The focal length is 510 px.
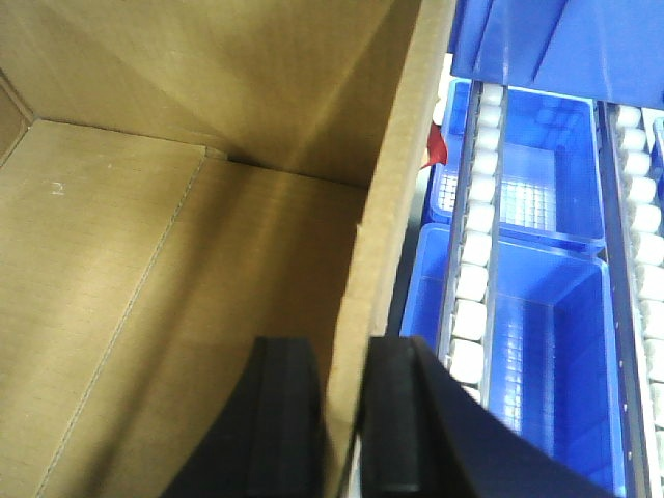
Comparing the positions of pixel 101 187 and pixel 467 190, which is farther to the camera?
pixel 467 190

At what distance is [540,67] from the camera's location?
0.539 metres

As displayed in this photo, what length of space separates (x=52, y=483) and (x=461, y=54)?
51.6cm

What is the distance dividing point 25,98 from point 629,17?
506 mm

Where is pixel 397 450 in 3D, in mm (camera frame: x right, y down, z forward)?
(10, 34, 80)

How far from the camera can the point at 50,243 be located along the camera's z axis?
0.325m

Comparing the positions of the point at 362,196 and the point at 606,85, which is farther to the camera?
the point at 606,85

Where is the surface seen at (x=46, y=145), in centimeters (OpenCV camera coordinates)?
(-20.2, -6.2, 37.0)

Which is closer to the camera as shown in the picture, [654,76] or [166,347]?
[166,347]

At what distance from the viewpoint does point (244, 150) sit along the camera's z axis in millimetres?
336

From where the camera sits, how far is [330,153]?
0.321 m

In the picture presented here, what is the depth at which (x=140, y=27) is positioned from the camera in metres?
0.267

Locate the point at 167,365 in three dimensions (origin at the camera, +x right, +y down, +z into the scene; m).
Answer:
(-0.090, 0.074, 0.286)

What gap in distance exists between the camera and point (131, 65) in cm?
29.8

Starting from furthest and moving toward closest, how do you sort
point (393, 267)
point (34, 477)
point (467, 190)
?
point (467, 190) > point (34, 477) > point (393, 267)

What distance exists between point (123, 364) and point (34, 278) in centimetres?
8.2

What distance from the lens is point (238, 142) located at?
33.5 centimetres

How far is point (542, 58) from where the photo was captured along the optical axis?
0.527 m

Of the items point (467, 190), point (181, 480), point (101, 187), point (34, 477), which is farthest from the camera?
point (467, 190)

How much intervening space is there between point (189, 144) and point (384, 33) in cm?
18.2

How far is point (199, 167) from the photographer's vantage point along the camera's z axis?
0.360 meters

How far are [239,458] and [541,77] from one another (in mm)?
565

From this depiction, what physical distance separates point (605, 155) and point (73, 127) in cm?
51.6
